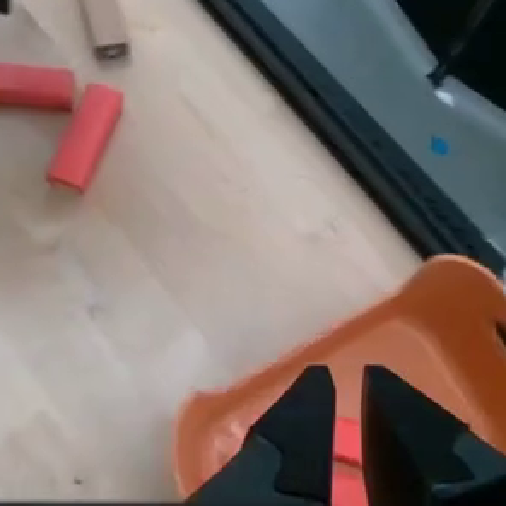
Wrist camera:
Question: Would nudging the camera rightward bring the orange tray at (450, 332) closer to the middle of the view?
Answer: yes

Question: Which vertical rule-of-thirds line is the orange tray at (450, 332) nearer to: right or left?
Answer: right

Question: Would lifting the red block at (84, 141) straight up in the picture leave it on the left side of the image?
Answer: yes

